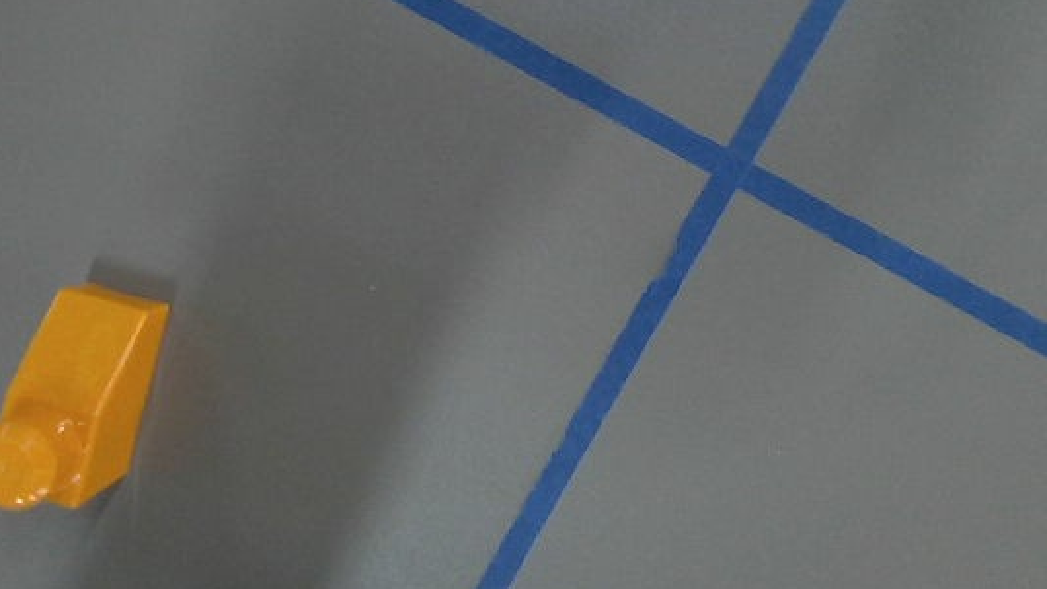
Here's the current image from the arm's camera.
Input: How wide is the orange sloped block, for grasping purposes? [cm] Answer in JSON.
Output: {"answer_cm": 4.6}
Input: Along whichever side is longest, how long is the orange sloped block? [cm] Answer in JSON.
Output: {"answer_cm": 7.4}
Input: Please tell me the depth of the orange sloped block as seen from the camera. [cm] Answer in JSON.
Output: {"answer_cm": 28.7}
